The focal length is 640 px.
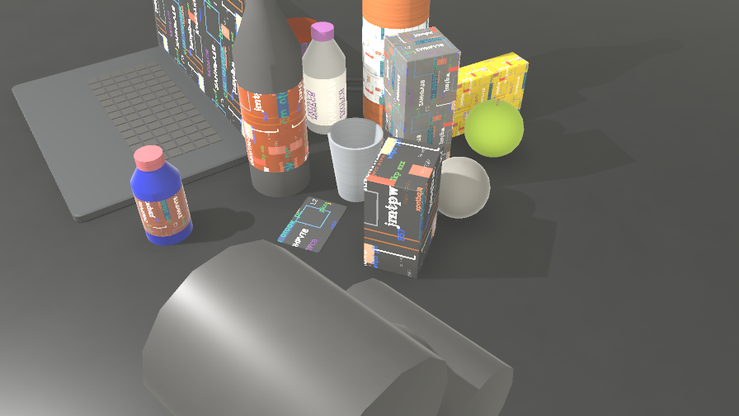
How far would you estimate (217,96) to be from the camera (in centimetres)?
91.2

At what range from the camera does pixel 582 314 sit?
2.198 feet

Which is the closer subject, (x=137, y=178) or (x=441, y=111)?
(x=137, y=178)

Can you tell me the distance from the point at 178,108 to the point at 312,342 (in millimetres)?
735

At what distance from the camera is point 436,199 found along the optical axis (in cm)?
71.5

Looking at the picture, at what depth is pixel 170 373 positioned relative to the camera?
295mm

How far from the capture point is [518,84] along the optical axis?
0.908 metres

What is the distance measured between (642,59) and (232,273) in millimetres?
969

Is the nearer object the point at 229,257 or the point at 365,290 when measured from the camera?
the point at 229,257

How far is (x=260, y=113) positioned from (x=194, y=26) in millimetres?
263

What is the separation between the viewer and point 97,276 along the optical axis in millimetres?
707

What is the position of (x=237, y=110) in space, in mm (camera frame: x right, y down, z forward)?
(-178, -131, 862)

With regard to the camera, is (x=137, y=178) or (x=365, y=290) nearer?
(x=365, y=290)

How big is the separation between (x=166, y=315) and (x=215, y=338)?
0.030 meters

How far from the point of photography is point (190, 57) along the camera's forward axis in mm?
957

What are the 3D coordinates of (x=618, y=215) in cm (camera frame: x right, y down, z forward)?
(30.5, 0.9, 78.5)

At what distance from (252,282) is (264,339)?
3.3cm

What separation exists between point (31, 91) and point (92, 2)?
13.52 inches

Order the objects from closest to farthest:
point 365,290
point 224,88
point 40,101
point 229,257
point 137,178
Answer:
point 229,257 < point 365,290 < point 137,178 < point 224,88 < point 40,101

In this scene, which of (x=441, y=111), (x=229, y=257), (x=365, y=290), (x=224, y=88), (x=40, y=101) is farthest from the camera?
(x=40, y=101)

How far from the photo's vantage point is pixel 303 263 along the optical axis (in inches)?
13.36

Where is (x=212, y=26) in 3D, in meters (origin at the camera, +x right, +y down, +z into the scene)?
(-0.207, -0.239, 0.846)

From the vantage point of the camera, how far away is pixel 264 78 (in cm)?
69.5
